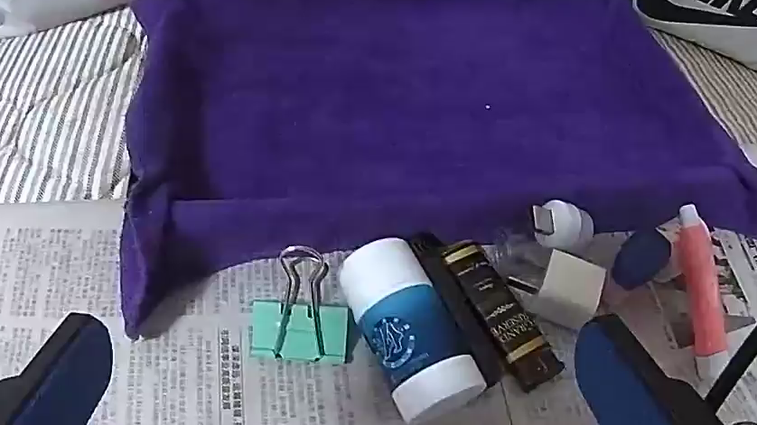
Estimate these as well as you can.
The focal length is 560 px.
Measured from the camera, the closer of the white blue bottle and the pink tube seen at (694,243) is the white blue bottle.
